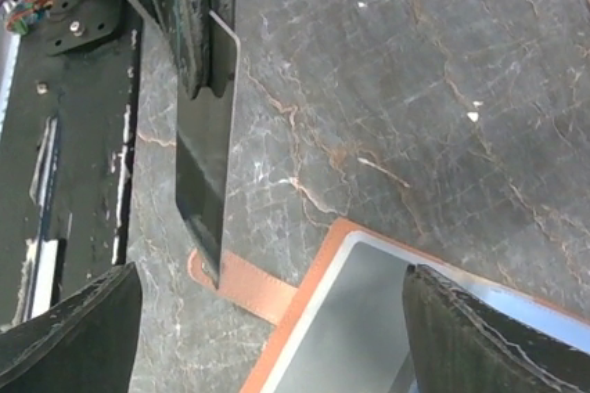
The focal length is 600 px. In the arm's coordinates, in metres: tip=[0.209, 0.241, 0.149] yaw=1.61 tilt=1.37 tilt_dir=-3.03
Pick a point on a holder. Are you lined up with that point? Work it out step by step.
Holder: at (316, 298)
Spot straight below the gripper: (383, 375)
Gap right in the image ≈ -0.029 m
Gap up in the image ≈ 0.040 m
Image right, in the arm's axes = (cos(yaw), sin(yaw)) = (cos(1.61), sin(1.61)) = (-0.039, 0.999)
Image up, in the arm's axes = (-sin(yaw), cos(yaw)) = (-0.999, -0.039)
Move = gap right × image right + gap up × image up = -0.029 × (-0.039, 0.999) + 0.040 × (-0.999, -0.039) = (-0.039, -0.031) m
Goal = tip + move = (0.209, 0.241) + (-0.039, -0.031) = (0.170, 0.210) m
Length of the move = √((-0.039)² + (-0.031)²) = 0.050 m
Lined up (within 0.02 m)? 0.050 ≥ 0.02, so no
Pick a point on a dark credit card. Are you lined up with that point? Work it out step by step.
Dark credit card: at (337, 360)
Spot straight below the gripper: (383, 375)
Gap right in the image ≈ -0.020 m
Gap up in the image ≈ 0.009 m
Image right, in the arm's axes = (cos(yaw), sin(yaw)) = (cos(1.61), sin(1.61)) = (-0.039, 0.999)
Image up, in the arm's axes = (-sin(yaw), cos(yaw)) = (-0.999, -0.039)
Move = gap right × image right + gap up × image up = -0.020 × (-0.039, 0.999) + 0.009 × (-0.999, -0.039) = (-0.008, -0.020) m
Goal = tip + move = (0.209, 0.241) + (-0.008, -0.020) = (0.201, 0.221) m
Length of the move = √((-0.008)² + (-0.020)²) = 0.022 m
Lined up (within 0.02 m)? 0.022 ≥ 0.02, so no
